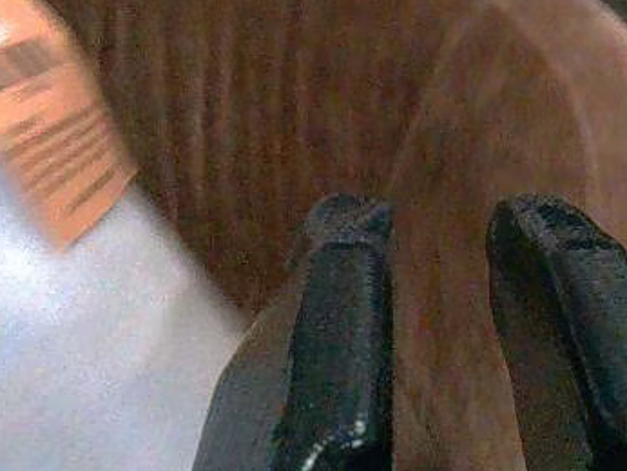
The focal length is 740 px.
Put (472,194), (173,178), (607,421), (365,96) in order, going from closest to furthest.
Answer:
(607,421), (472,194), (365,96), (173,178)

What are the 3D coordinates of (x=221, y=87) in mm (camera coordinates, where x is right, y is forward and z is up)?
(-77, 616, 124)

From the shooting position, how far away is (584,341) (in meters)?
0.067

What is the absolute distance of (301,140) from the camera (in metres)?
0.593

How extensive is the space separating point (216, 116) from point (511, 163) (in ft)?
0.900

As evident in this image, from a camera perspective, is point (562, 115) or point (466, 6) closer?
point (562, 115)

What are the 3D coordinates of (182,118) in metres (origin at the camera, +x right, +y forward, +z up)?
(-0.112, 0.634, 0.100)

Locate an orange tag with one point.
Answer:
[17,100]

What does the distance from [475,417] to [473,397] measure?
1.2 cm

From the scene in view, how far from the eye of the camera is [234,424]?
6.6cm

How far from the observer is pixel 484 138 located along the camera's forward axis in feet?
1.549

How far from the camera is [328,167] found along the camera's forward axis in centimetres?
58.7

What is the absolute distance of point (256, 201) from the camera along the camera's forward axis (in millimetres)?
631

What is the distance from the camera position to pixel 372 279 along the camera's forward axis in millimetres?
74

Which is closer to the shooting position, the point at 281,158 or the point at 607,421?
the point at 607,421

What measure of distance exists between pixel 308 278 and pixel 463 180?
0.420 m

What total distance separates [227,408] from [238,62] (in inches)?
22.19

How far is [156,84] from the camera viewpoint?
2.083 feet
